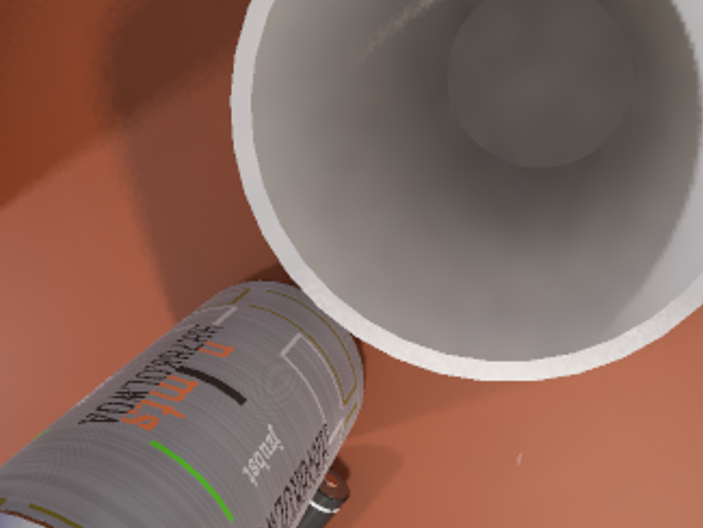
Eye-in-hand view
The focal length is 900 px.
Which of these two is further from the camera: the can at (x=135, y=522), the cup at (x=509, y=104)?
The cup is farther.
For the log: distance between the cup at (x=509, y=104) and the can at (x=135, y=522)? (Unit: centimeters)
roughly 13.5 cm
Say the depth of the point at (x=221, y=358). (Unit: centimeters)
19.1 cm from the camera.
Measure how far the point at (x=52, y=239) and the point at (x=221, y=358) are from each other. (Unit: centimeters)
About 9.9 cm.
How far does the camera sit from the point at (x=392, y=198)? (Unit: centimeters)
Depth: 16.2 cm.
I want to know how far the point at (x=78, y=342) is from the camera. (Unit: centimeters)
Close to 27.0 cm.
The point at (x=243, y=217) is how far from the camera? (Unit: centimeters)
About 24.6 cm.
